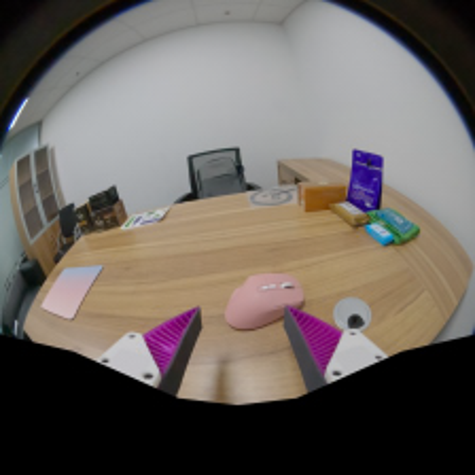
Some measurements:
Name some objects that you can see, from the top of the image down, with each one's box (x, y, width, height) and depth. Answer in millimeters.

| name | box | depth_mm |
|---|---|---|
| black mesh office chair | [174, 148, 87, 56] | 1279 |
| purple snack pouch | [346, 151, 38, 61] | 450 |
| orange box | [297, 182, 32, 24] | 515 |
| orange box | [303, 184, 45, 28] | 510 |
| paper sheet | [248, 184, 49, 24] | 682 |
| paper sheet | [121, 208, 49, 21] | 681 |
| blue small packet | [365, 223, 29, 23] | 365 |
| pink computer mouse | [225, 274, 78, 55] | 241 |

